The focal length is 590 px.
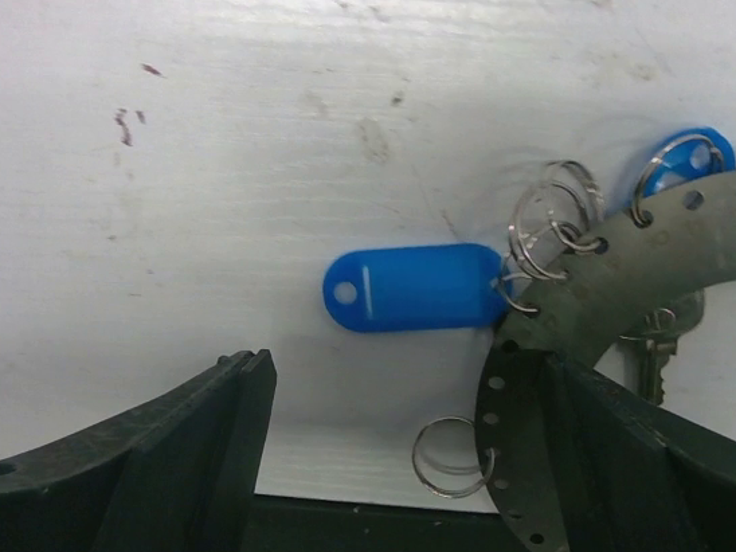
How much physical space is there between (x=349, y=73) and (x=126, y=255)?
0.252 feet

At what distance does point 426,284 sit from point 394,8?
0.214 ft

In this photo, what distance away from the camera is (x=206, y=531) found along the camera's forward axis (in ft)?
0.35

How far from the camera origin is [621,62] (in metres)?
0.13

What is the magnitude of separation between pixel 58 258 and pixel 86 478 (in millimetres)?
108

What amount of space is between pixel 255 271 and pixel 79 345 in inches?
2.29

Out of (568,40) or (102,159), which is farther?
(102,159)

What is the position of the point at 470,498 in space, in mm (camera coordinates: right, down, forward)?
(31, 67, 172)

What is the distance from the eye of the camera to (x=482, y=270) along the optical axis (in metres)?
0.15

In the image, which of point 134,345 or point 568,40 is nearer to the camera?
point 568,40

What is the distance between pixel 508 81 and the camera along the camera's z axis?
13.5 cm

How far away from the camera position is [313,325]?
161mm

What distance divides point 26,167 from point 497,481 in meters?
0.15

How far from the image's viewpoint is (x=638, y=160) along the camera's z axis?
0.446 feet

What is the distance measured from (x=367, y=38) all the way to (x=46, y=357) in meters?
0.13

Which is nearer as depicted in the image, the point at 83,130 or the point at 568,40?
the point at 568,40

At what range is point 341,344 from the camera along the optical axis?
0.16m

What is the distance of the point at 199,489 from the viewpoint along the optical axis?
0.342 ft

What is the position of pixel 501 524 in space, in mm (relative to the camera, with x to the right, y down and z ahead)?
(41, 76, 173)

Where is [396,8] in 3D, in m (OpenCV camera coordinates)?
(0.007, -0.061, 0.133)

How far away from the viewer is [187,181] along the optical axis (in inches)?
6.00
